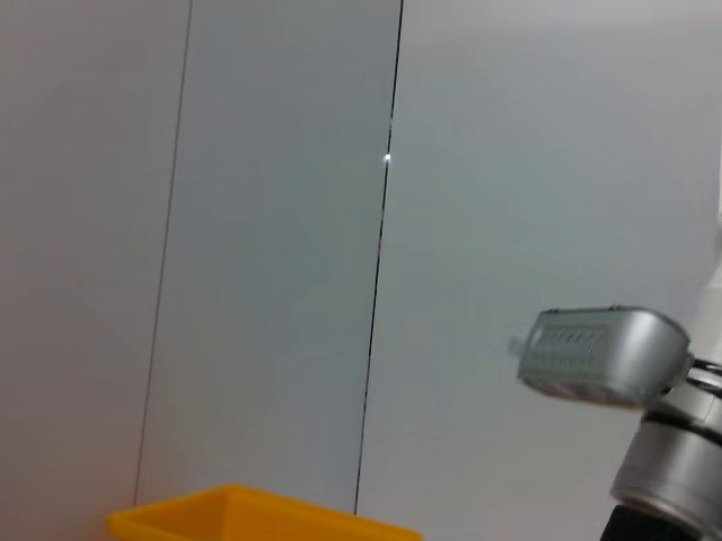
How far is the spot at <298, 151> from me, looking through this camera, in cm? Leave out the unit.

73.8

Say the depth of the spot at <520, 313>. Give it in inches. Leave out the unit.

33.4

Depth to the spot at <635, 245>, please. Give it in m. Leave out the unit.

0.804

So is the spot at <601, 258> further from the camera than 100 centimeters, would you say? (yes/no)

no

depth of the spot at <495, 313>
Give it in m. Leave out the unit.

0.858

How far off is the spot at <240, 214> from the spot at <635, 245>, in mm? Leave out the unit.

460

